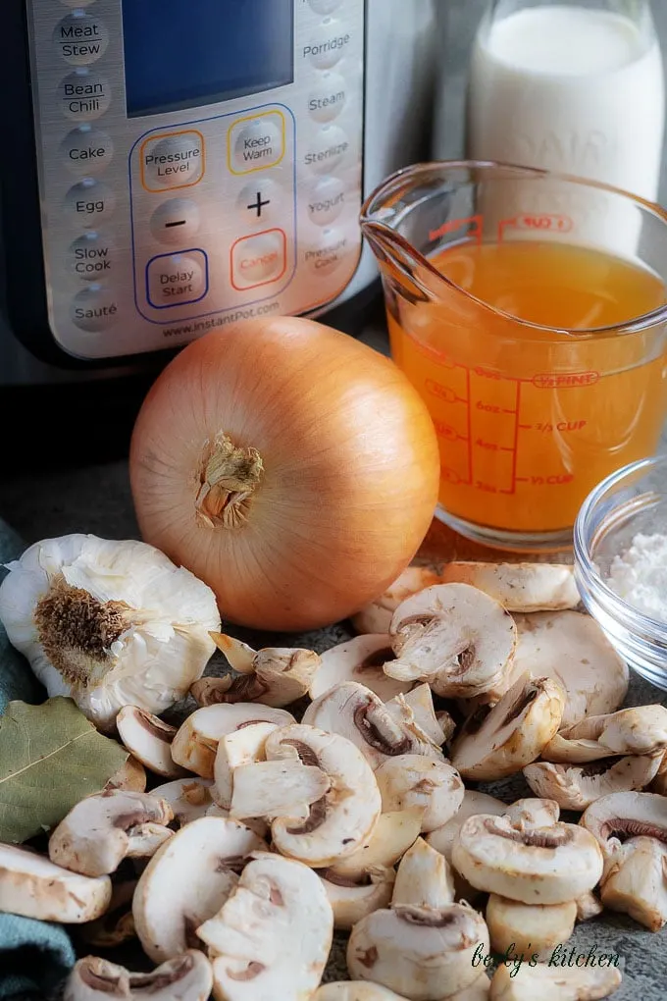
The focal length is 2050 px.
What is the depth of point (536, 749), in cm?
61.9
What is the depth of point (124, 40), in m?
0.649
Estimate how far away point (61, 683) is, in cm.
64.5
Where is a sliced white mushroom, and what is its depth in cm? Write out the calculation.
Position in the image: (528, 860)
Endpoints: (454, 850), (602, 868)
Size in pixels = sqrt((602 - 454)**2 + (868 - 850)**2) = 149 px
Actual size ~ 4.2 cm
Depth = focal length * actual size / size in pixels = 2050 * 4.2 / 149 = 57.8 cm
